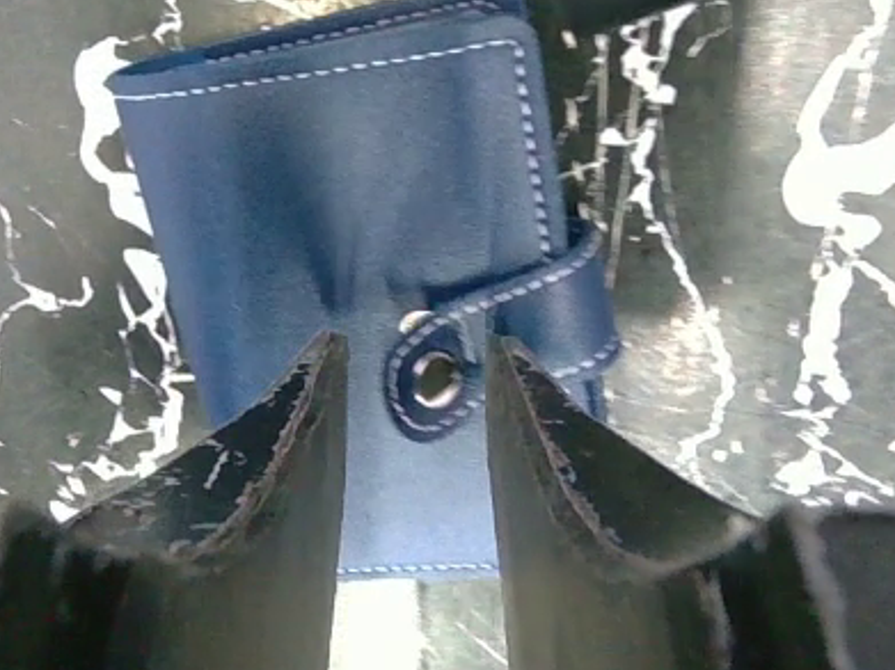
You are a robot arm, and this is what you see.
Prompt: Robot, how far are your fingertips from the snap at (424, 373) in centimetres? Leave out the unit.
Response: 0.3

